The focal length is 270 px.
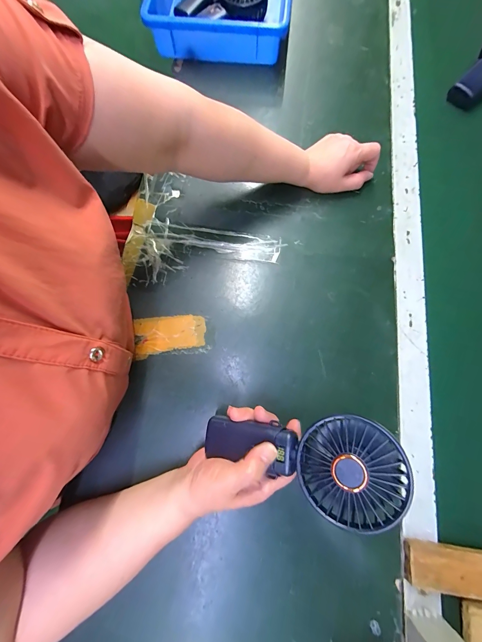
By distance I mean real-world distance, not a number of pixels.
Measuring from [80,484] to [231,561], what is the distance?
19.7cm

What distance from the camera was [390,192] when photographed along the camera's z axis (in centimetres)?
43.5

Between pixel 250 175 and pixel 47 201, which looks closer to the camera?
pixel 47 201

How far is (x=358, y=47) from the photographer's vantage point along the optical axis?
1.667ft

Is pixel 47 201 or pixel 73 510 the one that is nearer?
pixel 47 201

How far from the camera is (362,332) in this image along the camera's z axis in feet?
1.18

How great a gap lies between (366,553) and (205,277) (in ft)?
1.29

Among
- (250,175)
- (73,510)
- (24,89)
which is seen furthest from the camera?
(250,175)

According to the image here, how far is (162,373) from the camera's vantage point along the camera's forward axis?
358mm

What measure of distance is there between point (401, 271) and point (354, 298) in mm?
92

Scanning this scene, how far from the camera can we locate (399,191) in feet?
1.44

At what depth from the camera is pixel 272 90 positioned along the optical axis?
0.49m

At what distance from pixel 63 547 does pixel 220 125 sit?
17.85 inches

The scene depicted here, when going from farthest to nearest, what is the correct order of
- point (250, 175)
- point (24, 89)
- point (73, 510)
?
1. point (250, 175)
2. point (73, 510)
3. point (24, 89)

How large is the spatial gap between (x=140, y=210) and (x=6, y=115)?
25.9 centimetres

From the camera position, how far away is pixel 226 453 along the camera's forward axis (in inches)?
10.58

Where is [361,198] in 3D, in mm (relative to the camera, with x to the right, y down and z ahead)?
(189, -192, 430)

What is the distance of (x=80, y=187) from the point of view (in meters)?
0.23

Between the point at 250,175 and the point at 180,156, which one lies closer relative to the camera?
the point at 180,156

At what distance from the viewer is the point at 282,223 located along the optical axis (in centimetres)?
41.8

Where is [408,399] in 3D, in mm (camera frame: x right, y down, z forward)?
(217, 101, 357)

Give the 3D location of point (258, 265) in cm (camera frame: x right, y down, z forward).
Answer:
(2.6, -8.1, 40.1)

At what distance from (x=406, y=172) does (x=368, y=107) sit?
0.462 ft
